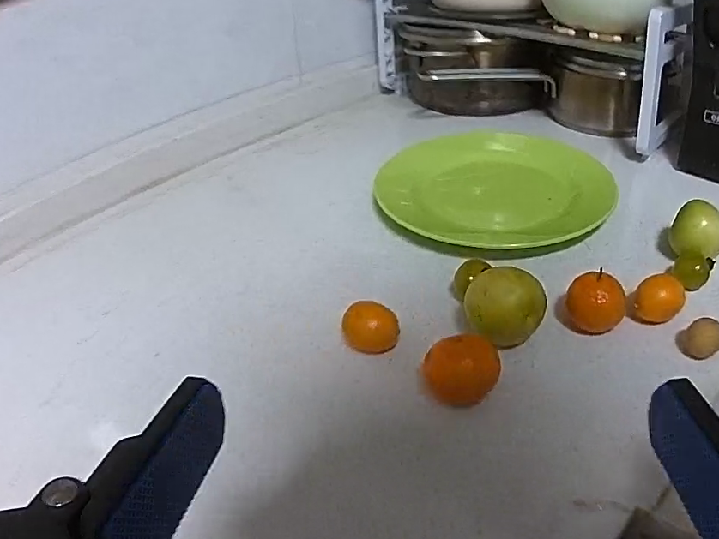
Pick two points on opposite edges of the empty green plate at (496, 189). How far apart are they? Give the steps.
Real size ~ 22.1 cm
Opposite edges: (373, 180), (617, 203)
Apparent size = sqrt((617 - 373)**2 + (203 - 180)**2) = 245 px
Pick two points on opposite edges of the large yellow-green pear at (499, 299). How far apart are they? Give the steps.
Real size ~ 4.8 cm
Opposite edges: (472, 282), (538, 325)
Apparent size = sqrt((538 - 472)**2 + (325 - 282)**2) = 79 px
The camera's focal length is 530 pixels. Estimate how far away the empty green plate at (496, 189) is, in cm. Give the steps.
Depth = focal length * real size / apparent size = 530 * 22.1 / 245 = 47.8 cm
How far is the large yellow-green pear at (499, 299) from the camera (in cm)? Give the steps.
Depth = focal length * real size / apparent size = 530 * 4.8 / 79 = 32.2 cm
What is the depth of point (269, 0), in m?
0.590
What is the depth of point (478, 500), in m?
0.235
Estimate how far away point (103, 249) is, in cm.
43.3
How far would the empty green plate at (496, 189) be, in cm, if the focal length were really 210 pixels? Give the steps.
Depth = focal length * real size / apparent size = 210 * 22.1 / 245 = 18.9 cm
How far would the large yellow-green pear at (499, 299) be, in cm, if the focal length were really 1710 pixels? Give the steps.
Depth = focal length * real size / apparent size = 1710 * 4.8 / 79 = 103.9 cm
